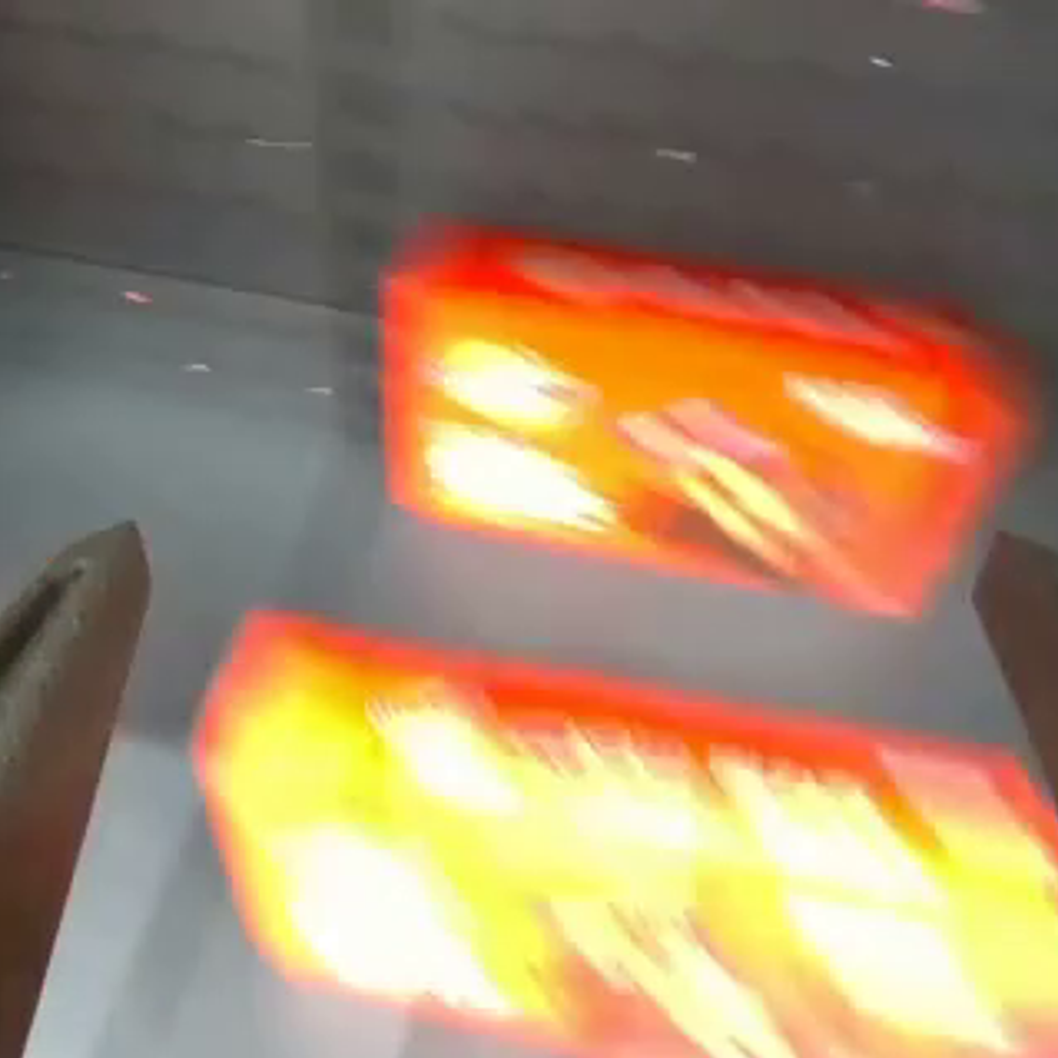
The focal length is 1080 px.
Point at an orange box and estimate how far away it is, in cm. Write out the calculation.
Position in the image: (708, 419)
Opposite edges: (661, 567), (723, 275)
Size in the image = sqrt((723 - 661)^2 + (567 - 275)^2) = 299 px
Physical size ≈ 11.0 cm
Distance = focal length * physical size / size in the image = 1080 * 11.0 / 299 = 39.7 cm
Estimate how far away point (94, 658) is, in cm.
10.5
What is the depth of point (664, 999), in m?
0.283
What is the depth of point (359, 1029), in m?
0.299
